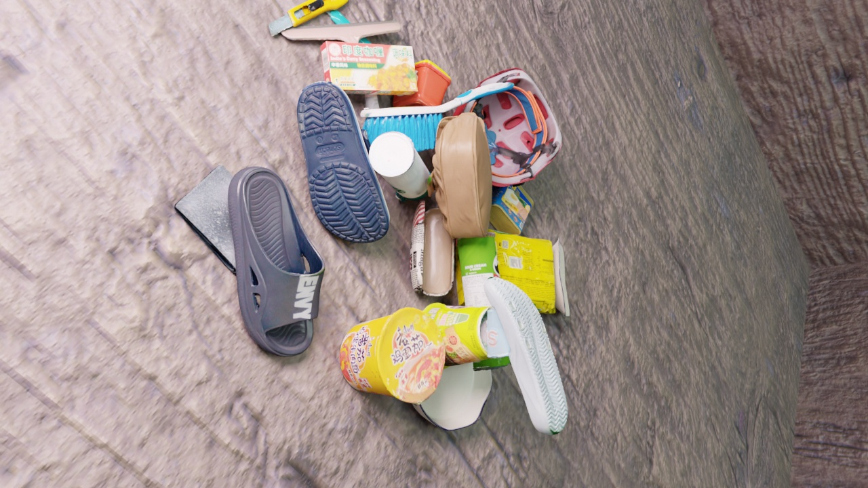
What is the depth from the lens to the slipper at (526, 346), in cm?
93.0
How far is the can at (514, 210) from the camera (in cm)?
127.6
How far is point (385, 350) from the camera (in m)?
0.891
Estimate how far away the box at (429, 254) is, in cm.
107.4
